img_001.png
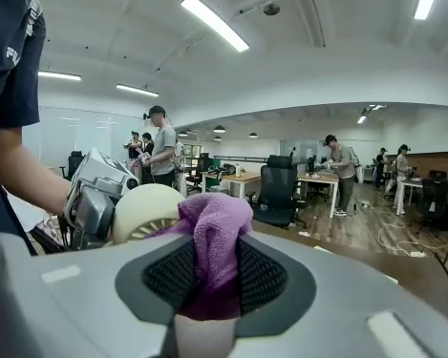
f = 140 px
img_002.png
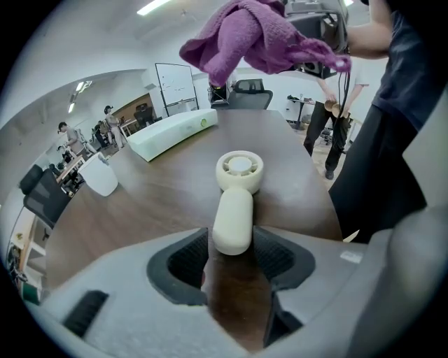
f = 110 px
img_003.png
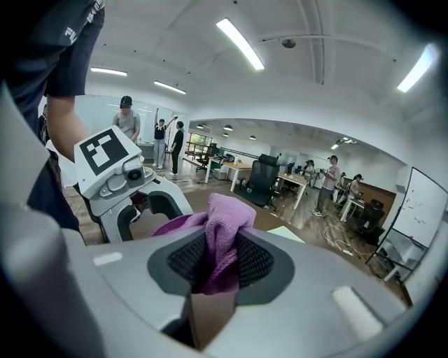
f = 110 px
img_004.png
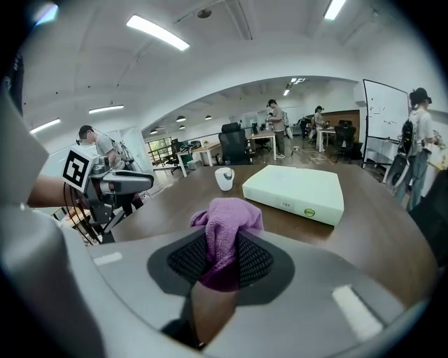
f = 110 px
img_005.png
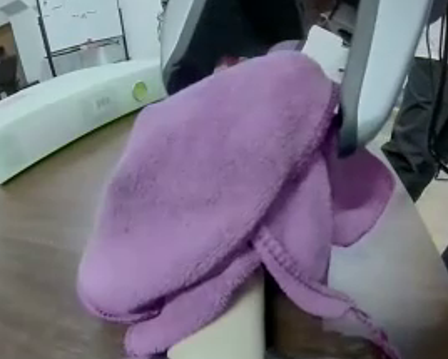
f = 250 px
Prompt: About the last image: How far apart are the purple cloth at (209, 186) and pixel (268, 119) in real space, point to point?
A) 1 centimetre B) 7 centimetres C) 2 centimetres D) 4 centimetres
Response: D)

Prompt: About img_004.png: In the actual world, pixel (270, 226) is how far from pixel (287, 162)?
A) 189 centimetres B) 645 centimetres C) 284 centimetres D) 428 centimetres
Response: C)

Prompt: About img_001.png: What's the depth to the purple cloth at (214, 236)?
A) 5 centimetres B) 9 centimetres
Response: B)

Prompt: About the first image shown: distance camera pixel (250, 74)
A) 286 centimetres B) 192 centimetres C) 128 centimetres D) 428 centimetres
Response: A)

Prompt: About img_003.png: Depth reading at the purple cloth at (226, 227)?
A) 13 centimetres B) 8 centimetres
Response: B)

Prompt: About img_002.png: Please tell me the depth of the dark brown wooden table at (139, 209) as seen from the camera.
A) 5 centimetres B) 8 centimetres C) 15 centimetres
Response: C)

